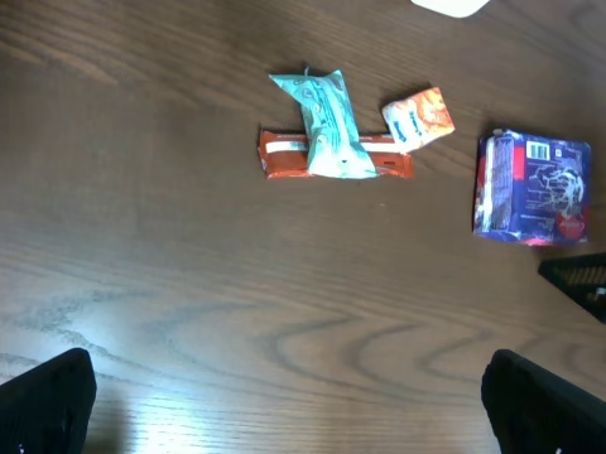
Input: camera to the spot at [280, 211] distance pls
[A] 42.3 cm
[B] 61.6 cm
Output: A
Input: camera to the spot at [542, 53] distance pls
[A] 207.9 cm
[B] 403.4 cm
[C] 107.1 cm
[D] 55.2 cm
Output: D
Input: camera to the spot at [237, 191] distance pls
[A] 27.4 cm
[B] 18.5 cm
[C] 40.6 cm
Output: C
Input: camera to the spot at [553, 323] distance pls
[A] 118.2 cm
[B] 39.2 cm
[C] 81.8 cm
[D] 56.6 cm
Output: D
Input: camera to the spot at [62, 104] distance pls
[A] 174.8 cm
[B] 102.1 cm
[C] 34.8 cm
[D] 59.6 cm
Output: C
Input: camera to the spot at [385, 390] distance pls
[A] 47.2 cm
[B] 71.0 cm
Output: A
